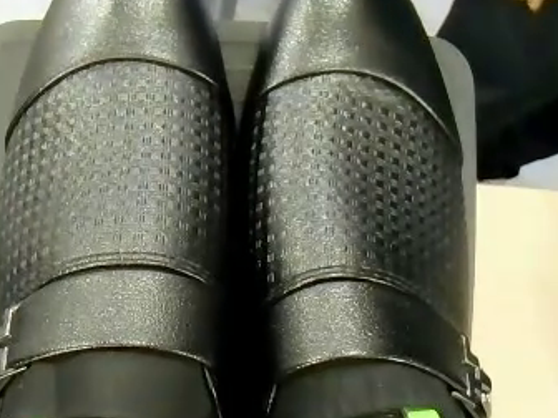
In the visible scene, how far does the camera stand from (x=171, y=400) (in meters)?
0.117

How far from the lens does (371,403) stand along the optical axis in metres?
0.117

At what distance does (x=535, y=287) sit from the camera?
0.357m

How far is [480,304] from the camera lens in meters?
0.348

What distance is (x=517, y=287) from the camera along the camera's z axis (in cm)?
35.5

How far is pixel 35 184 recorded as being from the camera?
14.3 cm

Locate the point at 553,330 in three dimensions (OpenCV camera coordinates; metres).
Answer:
(0.175, 0.074, 0.349)

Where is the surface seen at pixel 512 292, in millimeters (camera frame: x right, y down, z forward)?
(146, 50, 353)

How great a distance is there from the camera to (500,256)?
1.184 ft

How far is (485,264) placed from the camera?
35.7 cm

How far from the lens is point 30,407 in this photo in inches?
4.45
